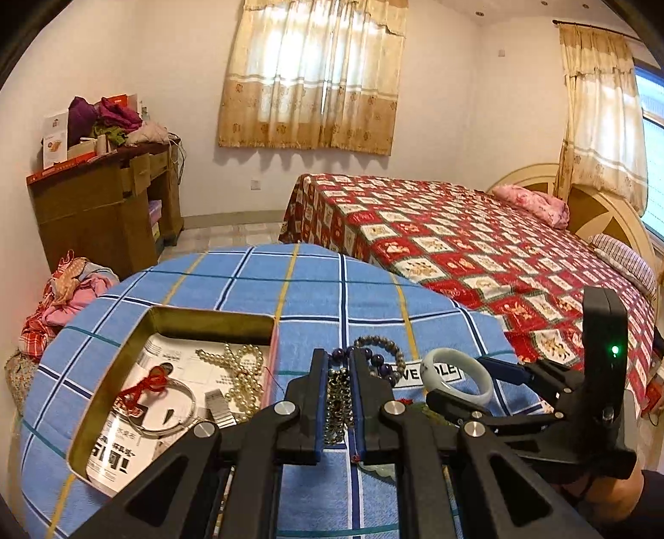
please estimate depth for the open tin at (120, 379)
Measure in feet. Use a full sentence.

Looking through the camera, the open tin at (120, 379) is about 0.6 ft away.

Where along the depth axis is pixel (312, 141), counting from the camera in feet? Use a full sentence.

Pixel (312, 141) lies at roughly 6.5 ft from the camera.

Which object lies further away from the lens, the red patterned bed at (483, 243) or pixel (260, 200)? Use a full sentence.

Comparing pixel (260, 200) and the red patterned bed at (483, 243), the more distant object is pixel (260, 200).

